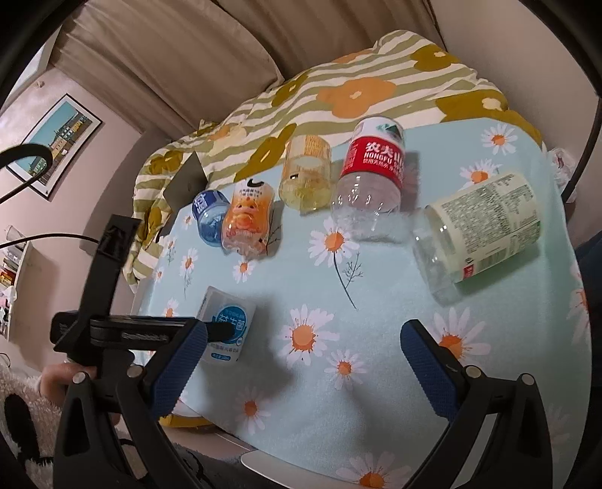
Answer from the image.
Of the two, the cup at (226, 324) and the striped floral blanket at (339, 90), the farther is the striped floral blanket.
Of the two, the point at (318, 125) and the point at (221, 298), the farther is the point at (318, 125).
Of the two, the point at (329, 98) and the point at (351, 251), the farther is the point at (329, 98).
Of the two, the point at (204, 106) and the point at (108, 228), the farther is the point at (204, 106).
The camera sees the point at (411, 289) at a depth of 17.9 cm.
